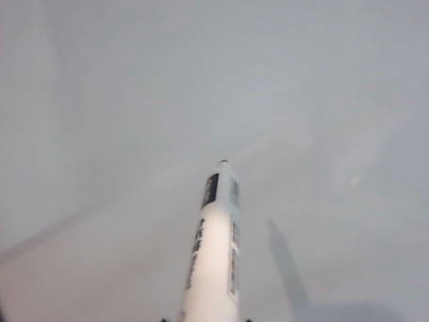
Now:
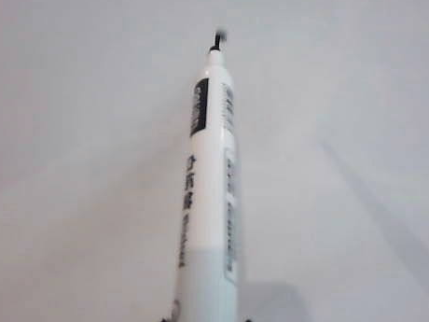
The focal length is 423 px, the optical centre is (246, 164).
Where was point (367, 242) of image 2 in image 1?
[307, 309]
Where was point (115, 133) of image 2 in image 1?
[163, 229]
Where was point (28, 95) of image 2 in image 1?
[115, 202]
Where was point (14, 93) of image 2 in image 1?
[107, 200]
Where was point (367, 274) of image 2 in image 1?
out of view
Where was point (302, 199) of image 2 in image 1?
[268, 279]
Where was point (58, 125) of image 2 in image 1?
[132, 220]
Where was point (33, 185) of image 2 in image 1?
[117, 252]
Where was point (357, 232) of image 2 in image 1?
[300, 302]
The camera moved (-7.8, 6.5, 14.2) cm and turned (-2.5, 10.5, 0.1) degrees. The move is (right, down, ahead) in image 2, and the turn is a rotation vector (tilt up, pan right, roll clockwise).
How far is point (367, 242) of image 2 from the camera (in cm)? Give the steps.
Match in image 1: (307, 309)
Lens distortion: small
With the camera's turn undone = (307, 309) rotated by (2.5, -10.5, -0.1) degrees = (229, 287)
Disparity in x = 229 − 367 = -138 px
Pixels from centre = 229 − 246 = -17 px
Depth = (focal length × move right − pixels from centre × move ahead) / disparity = (423 × (-7.8) − (-17) × 14.2) / (-138) = (-3299.4 − (-241.4)) / (-138) = -3058 / (-138) = 22.2 cm
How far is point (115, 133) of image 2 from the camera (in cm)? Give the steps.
Match in image 1: (163, 229)
Lens distortion: small
With the camera's turn undone = (163, 229) rotated by (2.5, -10.5, -0.1) degrees = (79, 213)
Disparity in y = 213 − 133 = 80 px
Pixels from centre = 213 − 164 = 49 px
Depth = (focal length × move down − pixels from centre × move ahead) / disparity = (423 × 6.5 − 49 × 14.2) / 80 = (2749.5 − 695.8) / 80 = 2053.7 / 80 = 25.7 cm
